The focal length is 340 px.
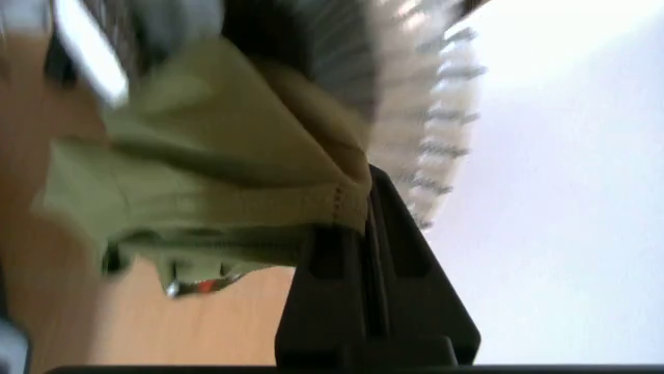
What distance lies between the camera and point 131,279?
559 millimetres

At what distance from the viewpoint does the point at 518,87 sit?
0.64 metres

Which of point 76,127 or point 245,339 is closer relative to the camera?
point 76,127

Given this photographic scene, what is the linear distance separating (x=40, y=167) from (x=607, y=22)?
0.89m

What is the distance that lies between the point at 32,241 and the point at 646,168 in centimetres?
90.1

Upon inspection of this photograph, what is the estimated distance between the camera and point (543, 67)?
23.85 inches

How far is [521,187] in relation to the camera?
625mm

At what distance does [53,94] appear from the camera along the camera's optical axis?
461mm

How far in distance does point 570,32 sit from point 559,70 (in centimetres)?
6.2

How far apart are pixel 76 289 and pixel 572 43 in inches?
35.85

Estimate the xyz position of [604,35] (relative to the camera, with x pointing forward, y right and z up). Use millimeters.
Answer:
(530, 439, 246)

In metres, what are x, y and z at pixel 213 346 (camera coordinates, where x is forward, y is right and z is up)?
(0.653, -0.231, -0.309)

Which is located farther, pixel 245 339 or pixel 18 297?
pixel 245 339

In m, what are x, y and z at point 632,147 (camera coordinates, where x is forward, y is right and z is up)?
(0.499, 0.454, 0.064)

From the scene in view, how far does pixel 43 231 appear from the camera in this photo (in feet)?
1.58

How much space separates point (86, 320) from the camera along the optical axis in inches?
20.91

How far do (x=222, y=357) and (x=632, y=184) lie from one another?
2.538 ft

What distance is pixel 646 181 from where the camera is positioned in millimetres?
482

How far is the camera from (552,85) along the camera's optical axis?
59.1 cm

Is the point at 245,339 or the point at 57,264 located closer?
the point at 57,264

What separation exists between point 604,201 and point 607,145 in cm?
8.7
